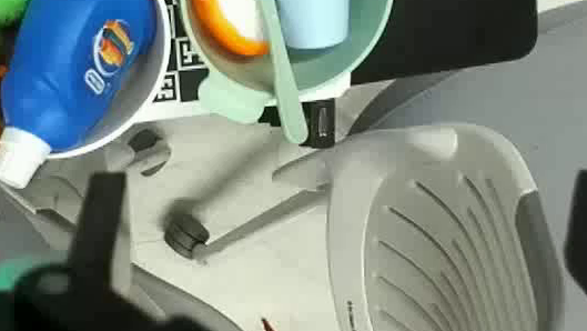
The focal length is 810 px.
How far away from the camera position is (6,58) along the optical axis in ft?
1.59

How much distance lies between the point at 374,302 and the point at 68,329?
0.75 m

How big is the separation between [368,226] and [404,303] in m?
0.09

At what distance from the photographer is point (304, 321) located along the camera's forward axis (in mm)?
1499

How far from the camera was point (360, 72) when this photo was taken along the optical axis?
2.109 ft

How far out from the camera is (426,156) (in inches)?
32.18

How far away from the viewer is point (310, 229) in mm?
1451

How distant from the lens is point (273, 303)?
1.48 m

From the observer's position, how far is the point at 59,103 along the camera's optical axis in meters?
0.44

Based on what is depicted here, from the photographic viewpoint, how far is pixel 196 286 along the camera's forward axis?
1.44 meters

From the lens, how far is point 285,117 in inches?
20.52

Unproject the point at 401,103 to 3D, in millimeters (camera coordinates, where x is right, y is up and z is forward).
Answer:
(125, 73, 975)

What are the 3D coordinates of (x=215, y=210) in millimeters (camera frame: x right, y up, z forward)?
(-137, -78, 1421)

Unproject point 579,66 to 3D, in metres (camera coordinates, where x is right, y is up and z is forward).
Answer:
(0.348, 0.123, 1.036)

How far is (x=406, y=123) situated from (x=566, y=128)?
0.22 meters

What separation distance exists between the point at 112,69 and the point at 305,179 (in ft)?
1.50
